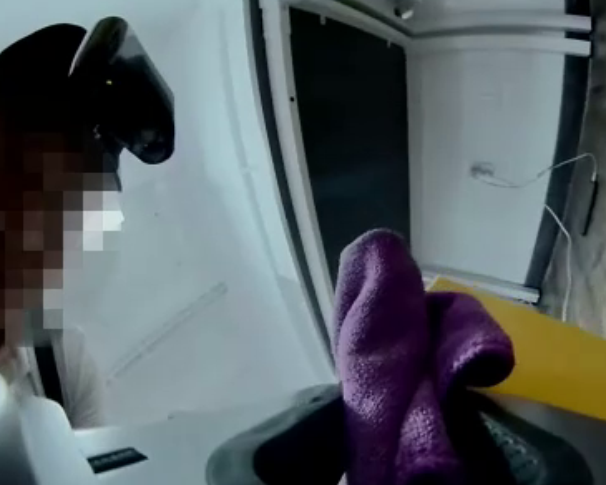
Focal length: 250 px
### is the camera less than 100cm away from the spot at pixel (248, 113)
No

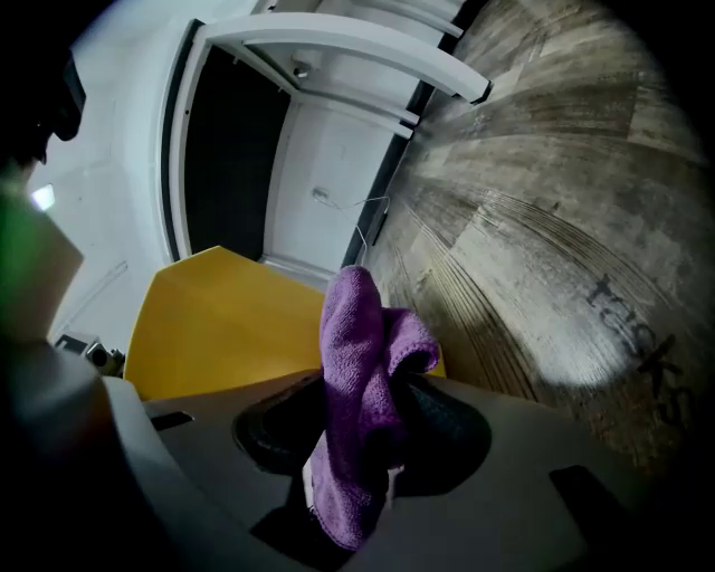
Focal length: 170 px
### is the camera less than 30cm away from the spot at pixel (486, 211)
Yes

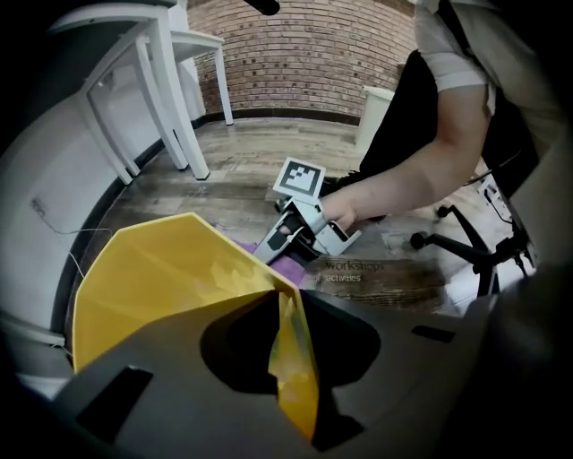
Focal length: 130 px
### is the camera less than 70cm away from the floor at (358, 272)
Yes

